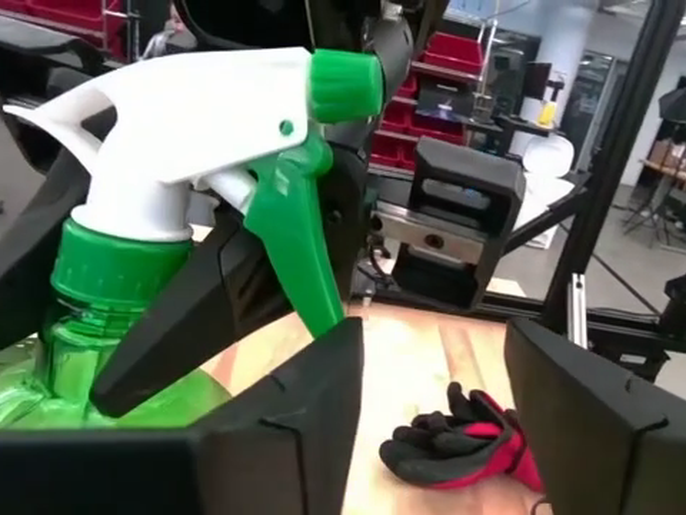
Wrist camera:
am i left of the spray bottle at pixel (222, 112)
No.
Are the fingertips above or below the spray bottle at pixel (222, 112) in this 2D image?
Below.
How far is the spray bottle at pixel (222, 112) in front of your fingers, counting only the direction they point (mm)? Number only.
11
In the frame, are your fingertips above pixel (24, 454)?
Yes.
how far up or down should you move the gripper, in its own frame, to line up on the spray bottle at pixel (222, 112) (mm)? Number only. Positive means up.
52
